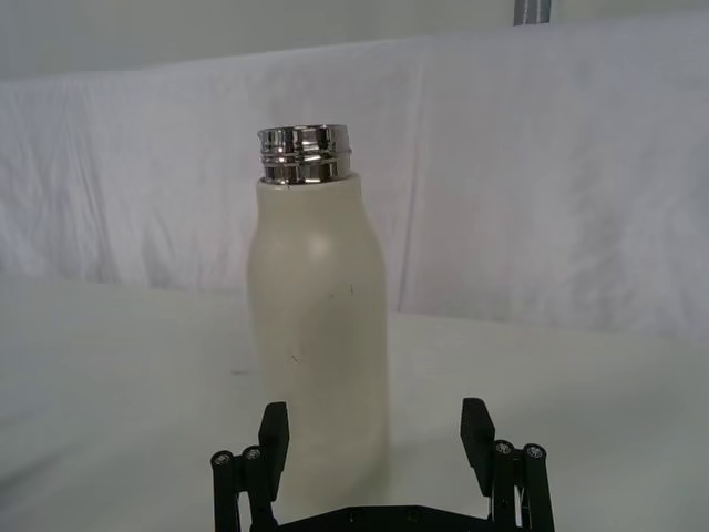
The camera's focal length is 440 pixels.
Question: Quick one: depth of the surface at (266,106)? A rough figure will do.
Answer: I'd estimate 56 cm.

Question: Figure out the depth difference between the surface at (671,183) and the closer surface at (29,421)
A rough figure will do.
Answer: Around 7 cm, I think.

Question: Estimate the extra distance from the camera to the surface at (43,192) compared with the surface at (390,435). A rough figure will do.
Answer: Estimated 41 cm.

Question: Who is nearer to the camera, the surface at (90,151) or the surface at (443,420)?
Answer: The surface at (443,420), it seems.

